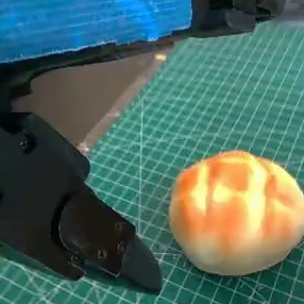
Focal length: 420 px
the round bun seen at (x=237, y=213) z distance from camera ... 21 cm
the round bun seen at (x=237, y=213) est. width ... 7 cm
